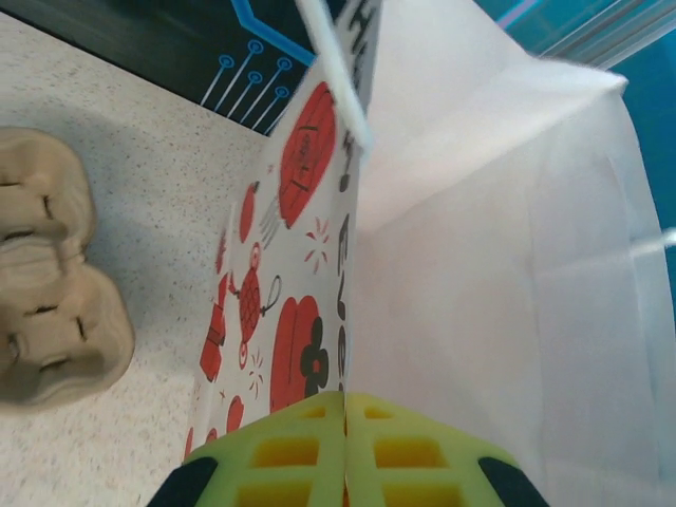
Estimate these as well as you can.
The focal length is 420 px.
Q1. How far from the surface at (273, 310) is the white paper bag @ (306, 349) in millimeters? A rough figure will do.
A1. About 35 millimeters, straight-line.

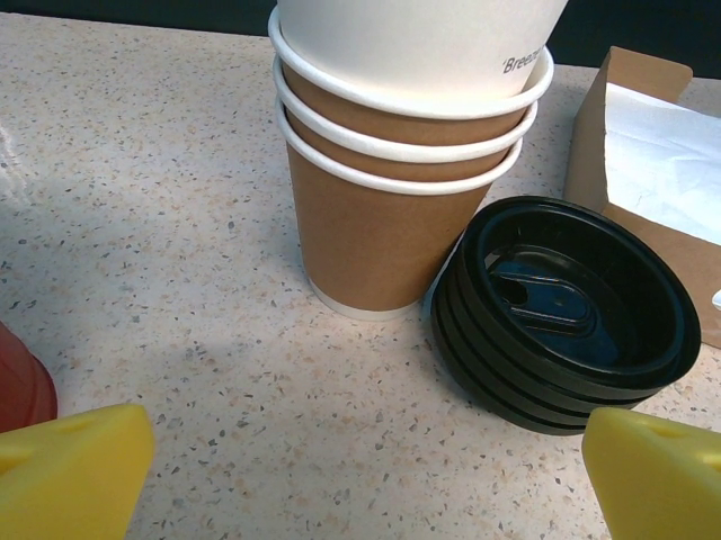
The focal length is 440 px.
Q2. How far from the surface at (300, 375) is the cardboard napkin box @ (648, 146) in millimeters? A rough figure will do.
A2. About 264 millimeters, straight-line.

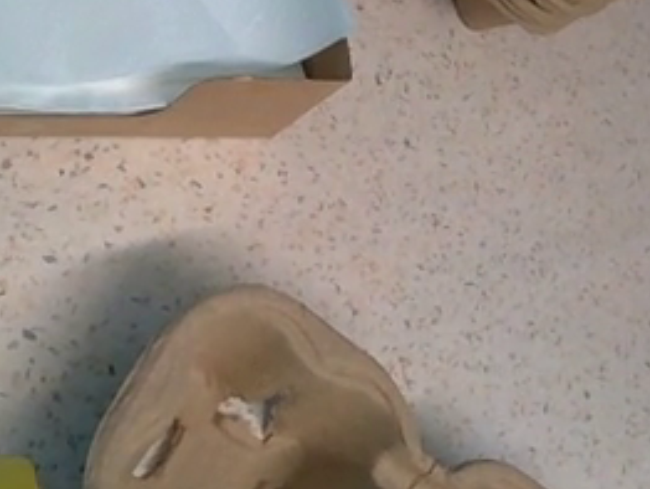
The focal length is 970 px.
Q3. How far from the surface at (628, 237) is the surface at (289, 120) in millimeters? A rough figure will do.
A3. About 220 millimeters, straight-line.

